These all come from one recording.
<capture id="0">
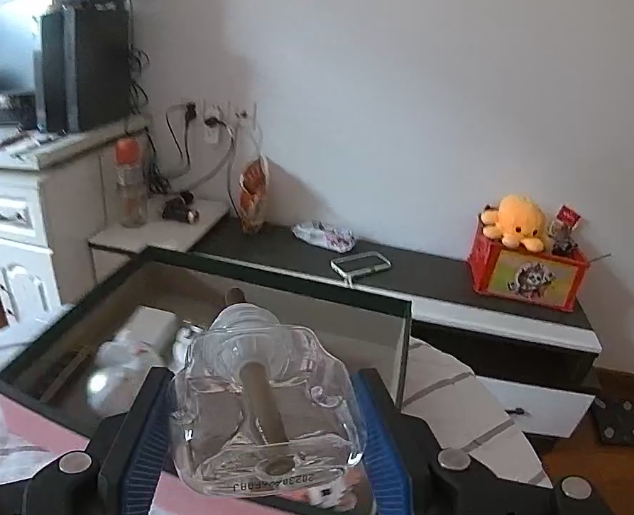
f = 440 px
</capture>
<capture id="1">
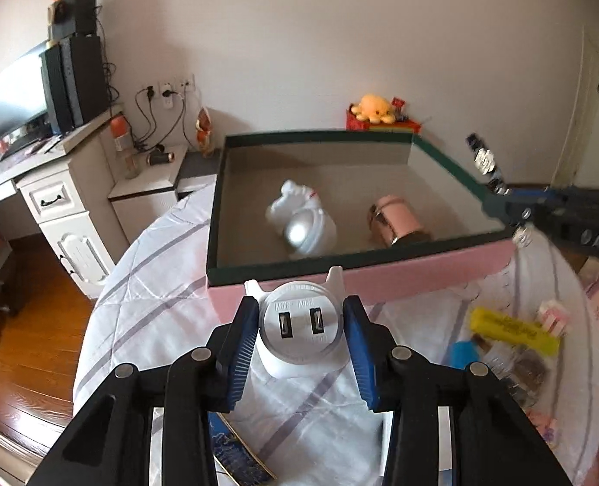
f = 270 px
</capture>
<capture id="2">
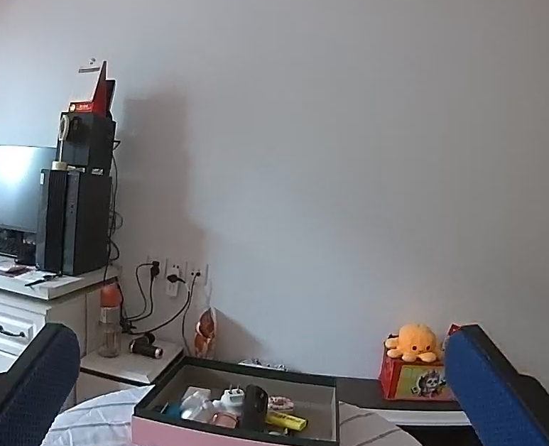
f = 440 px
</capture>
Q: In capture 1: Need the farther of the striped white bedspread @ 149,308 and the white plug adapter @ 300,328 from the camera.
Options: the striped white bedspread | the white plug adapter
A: the striped white bedspread
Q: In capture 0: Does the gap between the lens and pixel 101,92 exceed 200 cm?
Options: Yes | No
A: No
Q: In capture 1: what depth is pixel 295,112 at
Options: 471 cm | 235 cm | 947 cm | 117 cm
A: 117 cm
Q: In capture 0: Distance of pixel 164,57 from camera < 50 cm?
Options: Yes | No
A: No
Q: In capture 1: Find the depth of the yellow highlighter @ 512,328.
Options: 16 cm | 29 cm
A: 16 cm
